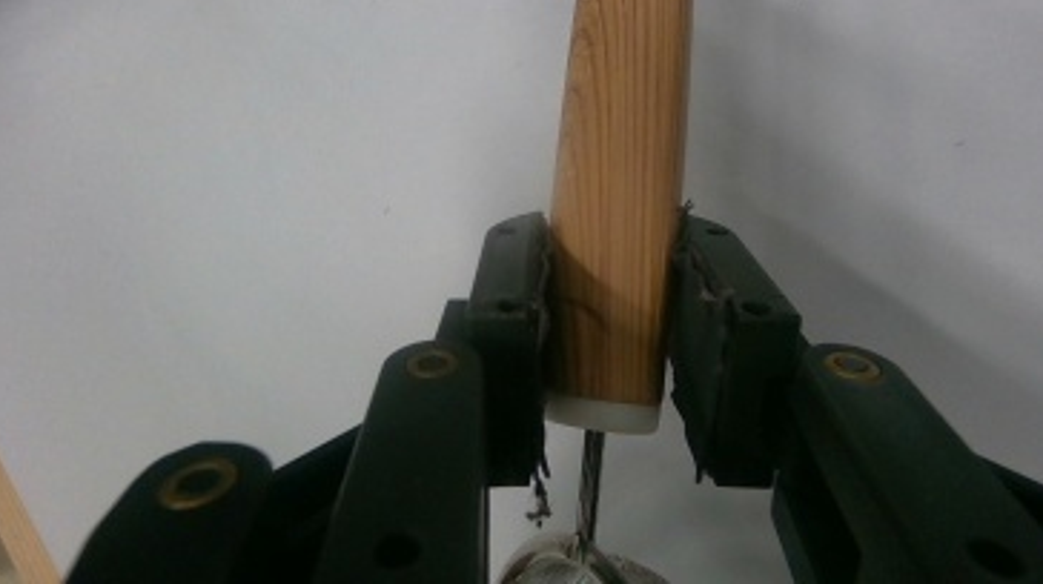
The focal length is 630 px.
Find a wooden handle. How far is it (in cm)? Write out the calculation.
Location: (617, 181)
Edges: (559, 156), (679, 167)
Span in pixels = sqrt((679 - 559)^2 + (167 - 156)^2) = 121 px
Actual span ≈ 2.0 cm
Distance = focal length * actual span / span in pixels = 630 * 2.0 / 121 = 10.4 cm
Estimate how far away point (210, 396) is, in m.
0.18
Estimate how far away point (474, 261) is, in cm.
16.2
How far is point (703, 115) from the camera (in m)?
0.15
